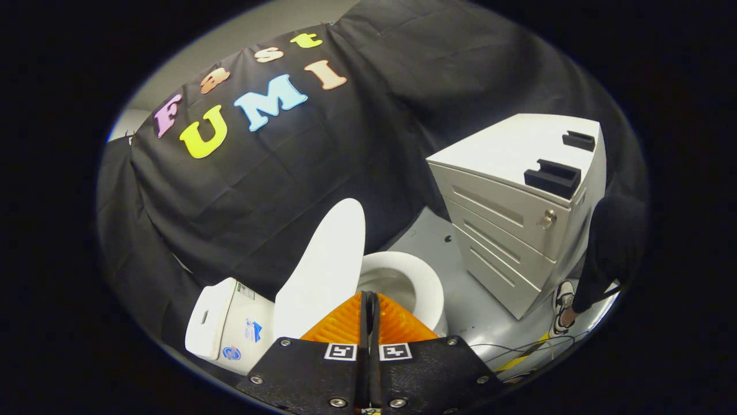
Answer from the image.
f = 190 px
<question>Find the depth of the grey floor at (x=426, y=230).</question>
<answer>Looks like 105.7 cm.</answer>
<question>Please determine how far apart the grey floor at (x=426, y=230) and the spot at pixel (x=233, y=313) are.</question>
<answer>Just about 100.9 cm.</answer>
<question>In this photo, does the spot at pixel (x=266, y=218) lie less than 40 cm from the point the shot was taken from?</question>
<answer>no</answer>
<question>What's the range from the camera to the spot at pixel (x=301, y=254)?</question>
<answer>Looks like 100.6 cm.</answer>
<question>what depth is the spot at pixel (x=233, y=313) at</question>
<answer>Approximately 28.9 cm.</answer>
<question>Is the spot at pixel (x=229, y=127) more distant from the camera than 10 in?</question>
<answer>yes</answer>
